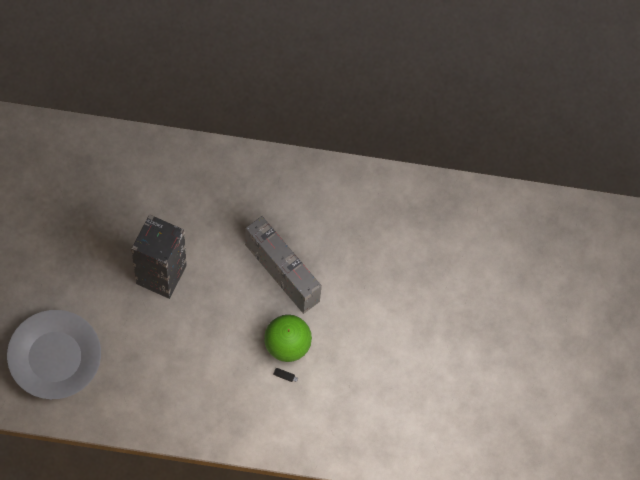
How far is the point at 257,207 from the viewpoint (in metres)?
3.67

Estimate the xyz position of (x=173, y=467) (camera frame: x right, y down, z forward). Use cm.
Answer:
(-29.6, 46.0, 412.5)

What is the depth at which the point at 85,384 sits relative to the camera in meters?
3.52

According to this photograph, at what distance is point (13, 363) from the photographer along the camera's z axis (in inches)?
139.10

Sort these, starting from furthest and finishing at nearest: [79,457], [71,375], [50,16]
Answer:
[50,16] → [79,457] → [71,375]

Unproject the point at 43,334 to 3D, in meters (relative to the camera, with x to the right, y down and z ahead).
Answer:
(-0.483, 0.165, 3.566)

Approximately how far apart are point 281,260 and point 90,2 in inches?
46.41

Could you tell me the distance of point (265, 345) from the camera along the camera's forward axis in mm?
3542

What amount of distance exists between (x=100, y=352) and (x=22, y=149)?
419 mm

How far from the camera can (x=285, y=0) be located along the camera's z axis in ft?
14.78

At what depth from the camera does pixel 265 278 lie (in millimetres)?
3623

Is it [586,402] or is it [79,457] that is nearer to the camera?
[586,402]

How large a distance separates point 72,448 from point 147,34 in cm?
94.0

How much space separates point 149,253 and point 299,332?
296 millimetres

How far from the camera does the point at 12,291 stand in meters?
3.60

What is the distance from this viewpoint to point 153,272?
350.4 cm

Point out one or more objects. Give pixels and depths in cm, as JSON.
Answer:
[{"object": "plate", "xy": [54, 354], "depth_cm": 355.4}]
